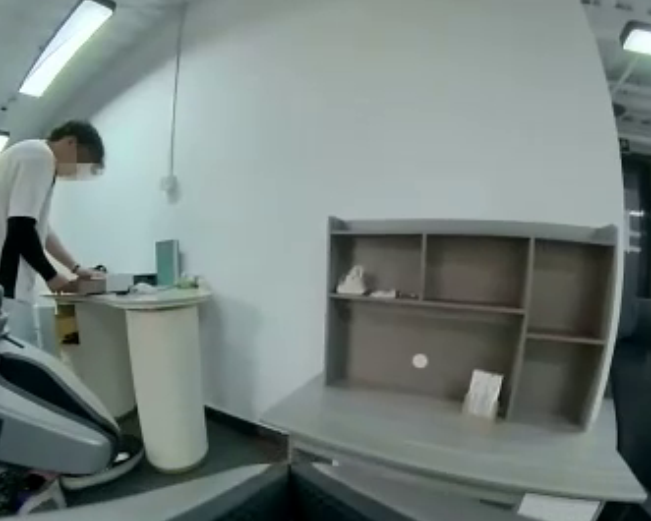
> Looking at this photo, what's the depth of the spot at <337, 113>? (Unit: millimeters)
Estimated at 1160 millimeters.
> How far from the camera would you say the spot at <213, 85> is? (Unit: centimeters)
Around 144.2 centimeters.
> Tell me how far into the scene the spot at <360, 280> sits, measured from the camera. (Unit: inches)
The spot at <360, 280> sits about 39.7 inches away.
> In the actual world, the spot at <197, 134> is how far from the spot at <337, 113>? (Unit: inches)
That's roughly 30.9 inches.
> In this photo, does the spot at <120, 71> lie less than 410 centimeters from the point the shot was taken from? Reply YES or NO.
YES
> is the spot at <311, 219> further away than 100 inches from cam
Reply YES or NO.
NO
